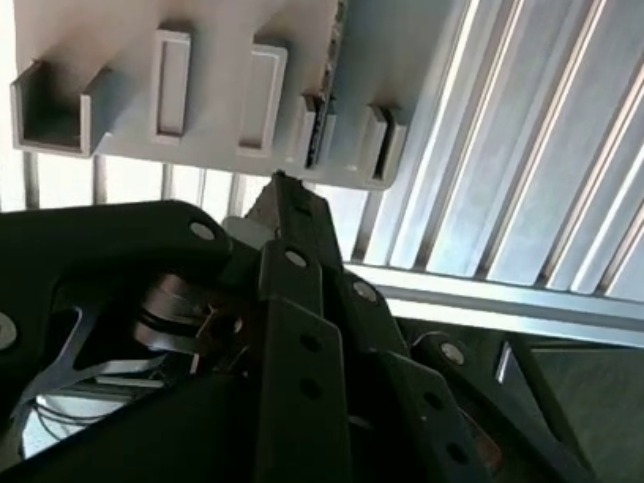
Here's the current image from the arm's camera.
What's the range from the camera to the point at column 204, row 471? Tell me briefly.
Its depth is about 2.9 in.

What's the range from the camera to the point at column 294, row 97? Tell me briefly.
Its depth is about 12.9 in.

What's the range from the camera to the point at column 27, row 204? Tell me briefly.
Its depth is about 14.0 in.

What's the range from the camera to the point at column 599, row 100? Tell me briefly.
Its depth is about 13.7 in.

What's the range from the camera to the point at column 90, row 479? Tell me briefly.
Its depth is about 2.6 in.

What's the range from the camera to the point at column 11, row 177? Tell me briefly.
Its depth is about 13.6 in.

